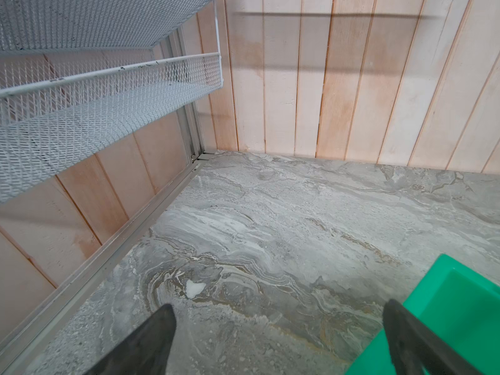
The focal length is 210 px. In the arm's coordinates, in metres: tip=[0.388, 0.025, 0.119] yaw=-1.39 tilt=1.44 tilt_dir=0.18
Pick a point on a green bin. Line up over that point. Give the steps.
Green bin: pixel (496, 331)
Where the gripper would land: below the picture
Gap right in the picture ≈ 0.144 m
Gap up in the picture ≈ 0.015 m
Picture right, in the arm's axes = (cos(yaw), sin(yaw)) = (cos(-1.39), sin(-1.39)) = (0.180, -0.984)
Picture up, in the arm's axes = (-sin(yaw), cos(yaw)) = (0.984, 0.180)
Move = gap right × picture right + gap up × picture up = 0.144 × (0.180, -0.984) + 0.015 × (0.984, 0.180) = (0.041, -0.139) m
Goal = tip + move = (0.388, 0.025) + (0.041, -0.139) = (0.429, -0.114) m
Length of the move = √(0.041² + (-0.139)²) = 0.145 m
Lined up already (within 0.02 m)? 0.145 ≥ 0.02, so no
